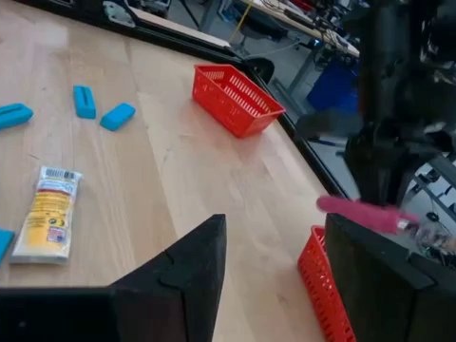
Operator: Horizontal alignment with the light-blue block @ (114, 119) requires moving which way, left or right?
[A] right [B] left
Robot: [B] left
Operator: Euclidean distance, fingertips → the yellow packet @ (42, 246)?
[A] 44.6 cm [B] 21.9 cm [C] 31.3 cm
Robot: [B] 21.9 cm
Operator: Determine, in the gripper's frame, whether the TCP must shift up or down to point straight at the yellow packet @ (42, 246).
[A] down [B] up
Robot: [A] down
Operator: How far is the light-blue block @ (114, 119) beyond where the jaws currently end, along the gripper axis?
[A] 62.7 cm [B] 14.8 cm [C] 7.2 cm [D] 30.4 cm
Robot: [D] 30.4 cm
